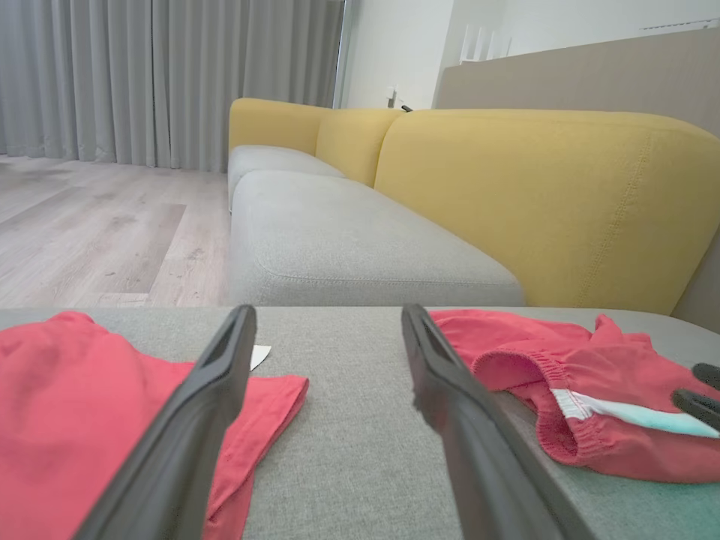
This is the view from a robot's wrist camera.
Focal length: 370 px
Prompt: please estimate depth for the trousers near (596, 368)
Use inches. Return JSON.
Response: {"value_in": 10}

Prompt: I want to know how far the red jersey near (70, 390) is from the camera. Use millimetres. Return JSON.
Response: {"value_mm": 173}

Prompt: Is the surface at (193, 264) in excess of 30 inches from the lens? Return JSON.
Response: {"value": true}

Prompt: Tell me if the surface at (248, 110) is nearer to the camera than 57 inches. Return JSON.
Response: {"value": false}

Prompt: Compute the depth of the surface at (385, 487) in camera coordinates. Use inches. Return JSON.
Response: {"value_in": 8}

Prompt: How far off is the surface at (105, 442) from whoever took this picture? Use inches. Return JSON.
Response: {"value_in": 6}

